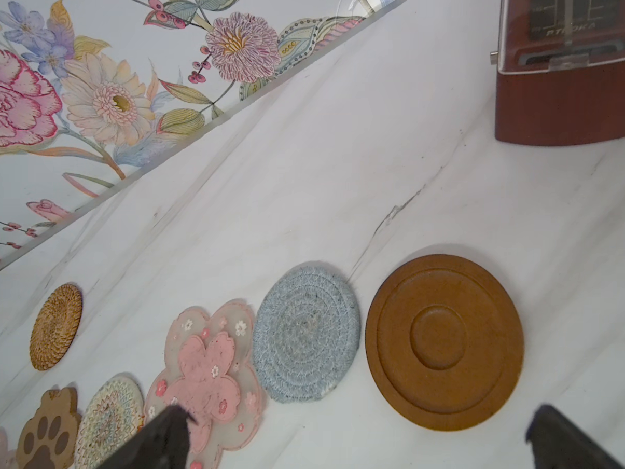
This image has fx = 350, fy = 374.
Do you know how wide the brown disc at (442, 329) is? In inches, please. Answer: 4.2 inches
